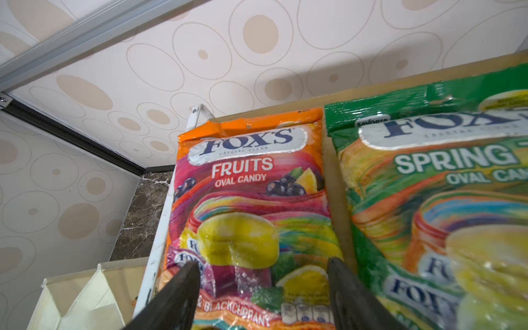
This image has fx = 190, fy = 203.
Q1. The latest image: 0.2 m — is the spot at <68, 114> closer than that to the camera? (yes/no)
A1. No.

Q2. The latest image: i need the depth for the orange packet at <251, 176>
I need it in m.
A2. About 0.125 m.

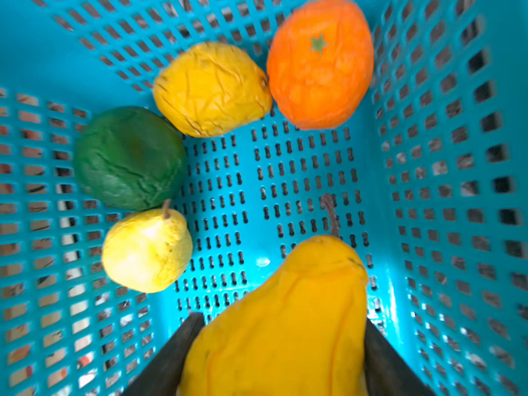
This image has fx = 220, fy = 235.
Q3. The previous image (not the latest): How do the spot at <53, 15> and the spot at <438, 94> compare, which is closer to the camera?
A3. The spot at <438, 94>.

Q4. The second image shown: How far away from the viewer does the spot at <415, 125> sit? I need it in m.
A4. About 0.113 m.

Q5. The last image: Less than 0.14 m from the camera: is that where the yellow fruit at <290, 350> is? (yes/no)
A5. Yes.

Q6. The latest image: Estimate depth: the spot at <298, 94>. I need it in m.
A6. About 0.126 m.

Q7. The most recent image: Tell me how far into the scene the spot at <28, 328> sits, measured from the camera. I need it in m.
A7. About 0.131 m.

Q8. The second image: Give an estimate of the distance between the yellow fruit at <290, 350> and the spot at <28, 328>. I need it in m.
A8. About 0.155 m.

